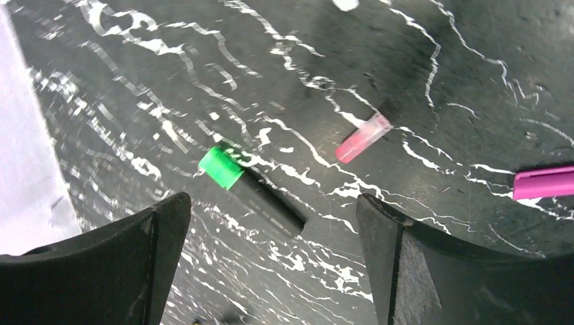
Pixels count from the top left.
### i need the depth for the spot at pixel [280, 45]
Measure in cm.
Close to 18.2 cm.

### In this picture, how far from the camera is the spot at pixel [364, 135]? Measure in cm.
I'd estimate 17.8 cm.

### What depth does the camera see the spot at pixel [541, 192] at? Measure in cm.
It's 15.0 cm away.

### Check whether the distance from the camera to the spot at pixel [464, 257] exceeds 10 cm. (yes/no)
no

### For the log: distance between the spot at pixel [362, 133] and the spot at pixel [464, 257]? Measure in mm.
The distance is about 121 mm.

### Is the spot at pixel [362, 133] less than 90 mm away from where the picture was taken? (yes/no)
no

